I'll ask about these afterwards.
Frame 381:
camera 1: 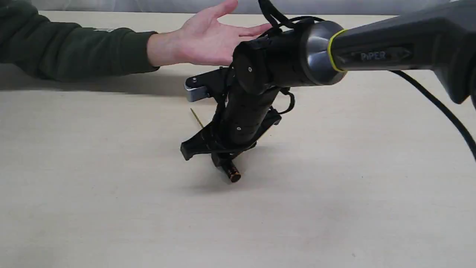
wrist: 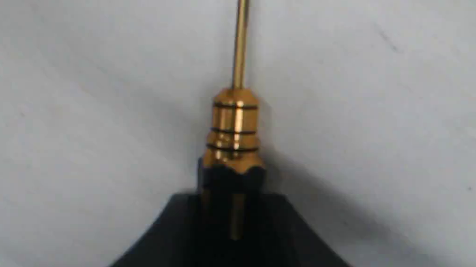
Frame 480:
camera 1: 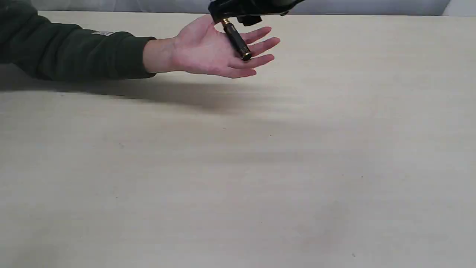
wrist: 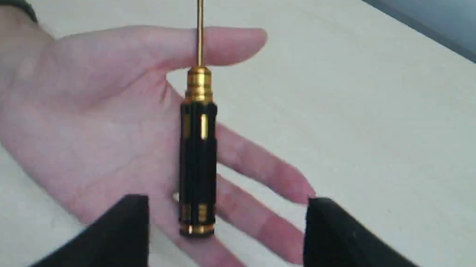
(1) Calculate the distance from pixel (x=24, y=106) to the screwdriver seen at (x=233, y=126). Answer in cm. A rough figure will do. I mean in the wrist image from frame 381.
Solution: Roughly 6 centimetres in a straight line.
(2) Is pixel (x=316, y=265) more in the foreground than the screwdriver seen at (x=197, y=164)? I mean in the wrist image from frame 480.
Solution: yes
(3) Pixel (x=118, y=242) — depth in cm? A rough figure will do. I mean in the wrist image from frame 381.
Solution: I'd say 12 centimetres.
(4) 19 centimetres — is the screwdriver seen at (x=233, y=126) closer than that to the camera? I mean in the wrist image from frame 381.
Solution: yes
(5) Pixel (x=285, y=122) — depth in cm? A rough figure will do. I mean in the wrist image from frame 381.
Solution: Roughly 11 centimetres.
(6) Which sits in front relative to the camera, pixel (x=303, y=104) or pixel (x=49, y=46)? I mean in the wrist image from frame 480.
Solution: Pixel (x=49, y=46) is closest.
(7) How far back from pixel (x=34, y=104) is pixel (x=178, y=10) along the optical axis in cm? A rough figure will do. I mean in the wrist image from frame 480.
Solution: 20 centimetres.
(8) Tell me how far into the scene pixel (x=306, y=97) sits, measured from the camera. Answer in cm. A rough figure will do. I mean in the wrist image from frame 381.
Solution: 11 centimetres.
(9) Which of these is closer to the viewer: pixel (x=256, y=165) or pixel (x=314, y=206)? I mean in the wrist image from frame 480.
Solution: That's pixel (x=314, y=206).
